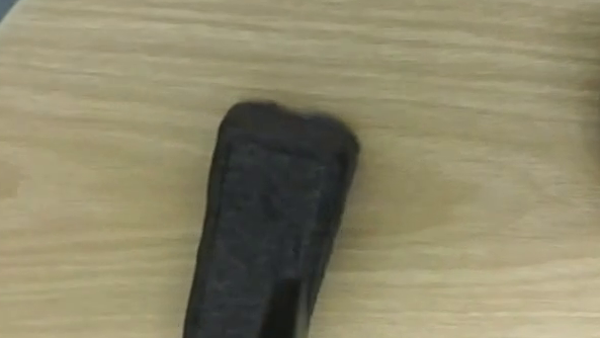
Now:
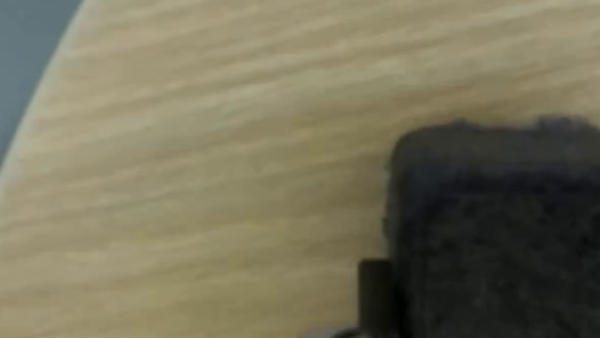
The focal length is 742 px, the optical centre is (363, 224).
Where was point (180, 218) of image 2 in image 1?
[101, 89]
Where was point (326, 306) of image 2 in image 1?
[178, 170]
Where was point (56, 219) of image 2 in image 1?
[23, 67]
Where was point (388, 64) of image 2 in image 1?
[246, 34]
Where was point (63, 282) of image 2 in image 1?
[17, 108]
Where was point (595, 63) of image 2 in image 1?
[366, 69]
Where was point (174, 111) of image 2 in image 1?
[112, 24]
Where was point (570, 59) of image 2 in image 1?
[352, 62]
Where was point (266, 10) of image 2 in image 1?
out of view
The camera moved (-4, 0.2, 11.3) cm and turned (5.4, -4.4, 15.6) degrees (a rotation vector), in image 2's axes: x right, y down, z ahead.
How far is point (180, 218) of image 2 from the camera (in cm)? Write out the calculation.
Same point in image 1: (101, 89)
Lens distortion: small
With the camera's turn undone = (101, 89) rotated by (-5.4, 4.4, -15.6) degrees = (148, 227)
Shift in x = 148 - 180 = -32 px
Pixels from centre = 148 - 363 = -215 px
Depth = (focal length × move right - pixels from centre × move ahead) / shift = (742 × (-4) - (-215) × 11.3) / (-32) = (-2968 - (-2429.5)) / (-32) = -538.5 / (-32) = 16.8 cm
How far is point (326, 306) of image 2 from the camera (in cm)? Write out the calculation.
Same point in image 1: (178, 170)
Lens distortion: small
With the camera's turn undone = (178, 170) rotated by (-5.4, 4.4, -15.6) degrees = (239, 283)
Shift in x = 239 - 326 = -87 px
Pixels from centre = 239 - 363 = -124 px
Depth = (focal length × move right - pixels from centre × move ahead) / shift = (742 × (-4) - (-124) × 11.3) / (-87) = (-2968 - (-1401.2)) / (-87) = -1566.8 / (-87) = 18.0 cm
